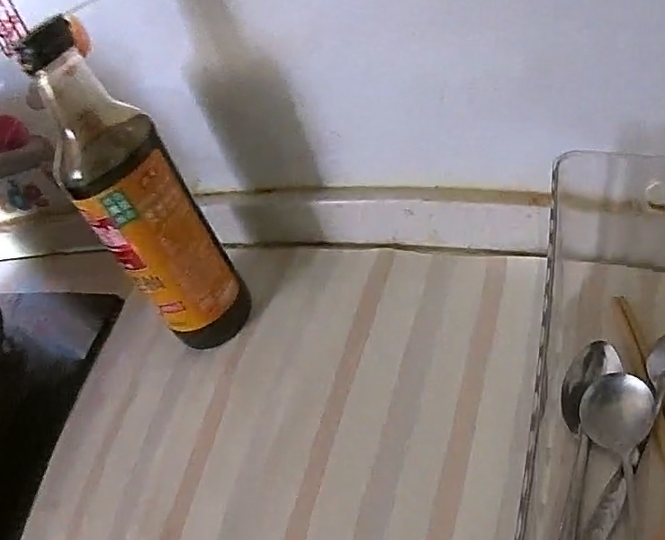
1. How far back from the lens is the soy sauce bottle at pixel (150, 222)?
Its depth is about 30.5 centimeters.
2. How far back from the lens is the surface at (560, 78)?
Its depth is about 26.9 centimeters.
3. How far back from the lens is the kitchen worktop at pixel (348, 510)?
Its depth is about 27.6 centimeters.
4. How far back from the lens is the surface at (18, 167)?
Its depth is about 48.2 centimeters.
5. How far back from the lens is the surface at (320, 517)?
Its depth is about 27.8 centimeters.
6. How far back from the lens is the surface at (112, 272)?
Its depth is about 48.7 centimeters.
